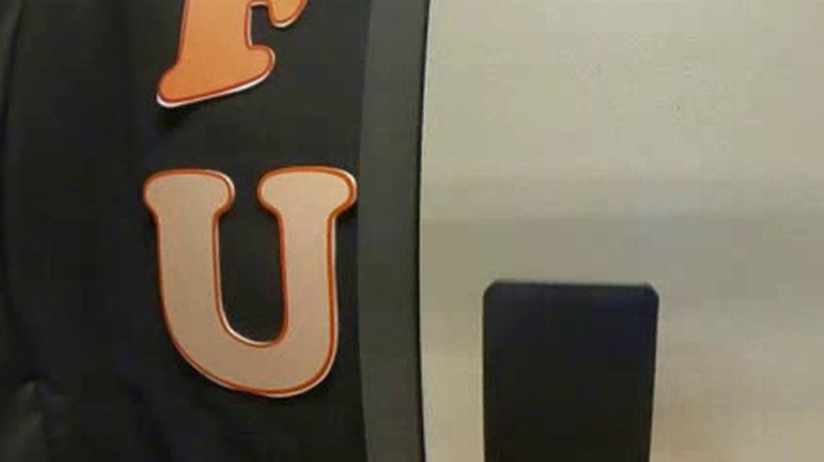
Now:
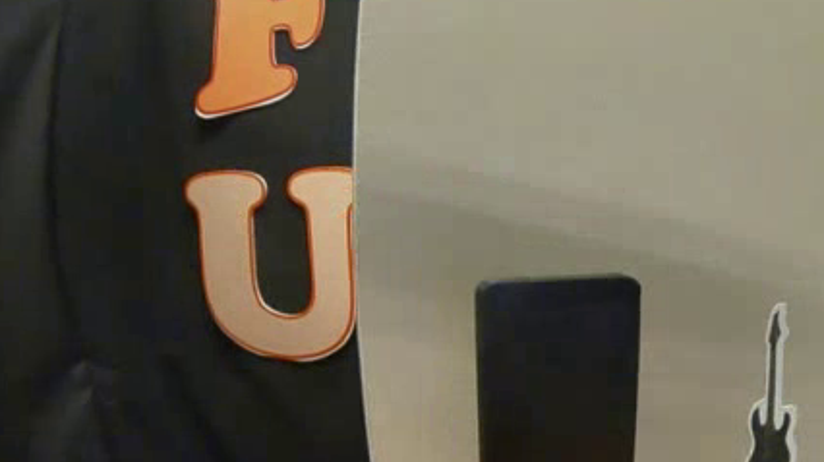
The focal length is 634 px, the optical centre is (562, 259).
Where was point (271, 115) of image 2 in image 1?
[244, 104]
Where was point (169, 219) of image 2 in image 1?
[125, 224]
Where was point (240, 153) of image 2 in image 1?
[206, 149]
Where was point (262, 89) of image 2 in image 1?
[233, 74]
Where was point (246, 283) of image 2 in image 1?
[210, 302]
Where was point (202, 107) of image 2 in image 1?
[164, 94]
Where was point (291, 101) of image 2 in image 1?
[267, 87]
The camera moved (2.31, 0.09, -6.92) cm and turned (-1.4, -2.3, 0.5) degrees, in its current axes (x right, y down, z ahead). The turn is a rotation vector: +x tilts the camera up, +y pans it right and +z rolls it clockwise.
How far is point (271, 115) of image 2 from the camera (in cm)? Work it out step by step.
In image 1: (244, 104)
Lens distortion: too large to triangulate
Depth: about 63.1 cm
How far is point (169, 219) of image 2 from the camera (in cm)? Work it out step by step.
In image 1: (125, 224)
Lens distortion: too large to triangulate
Depth: about 64.0 cm
